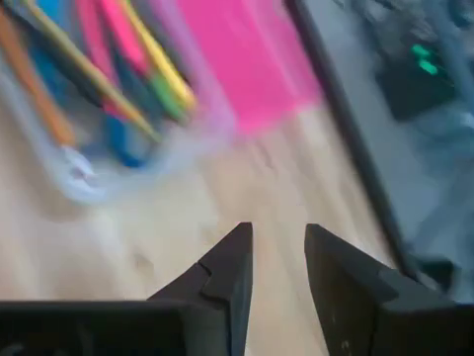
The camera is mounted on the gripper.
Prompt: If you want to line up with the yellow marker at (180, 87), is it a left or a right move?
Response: Left.

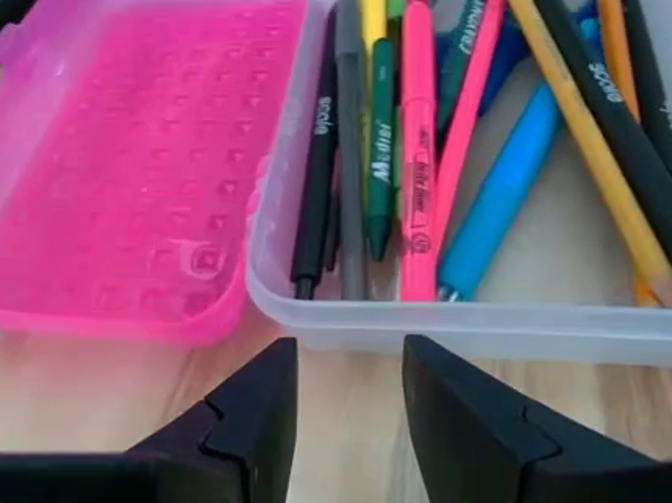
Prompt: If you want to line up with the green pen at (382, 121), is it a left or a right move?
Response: Right.

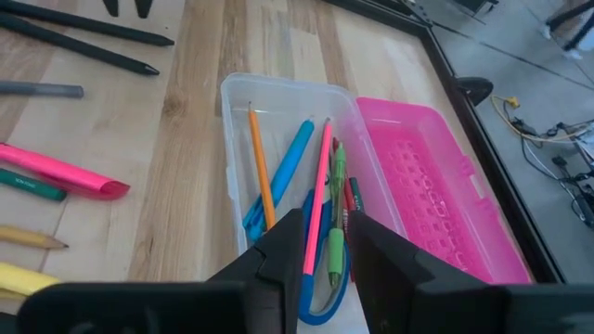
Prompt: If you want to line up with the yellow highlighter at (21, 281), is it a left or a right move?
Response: Left.

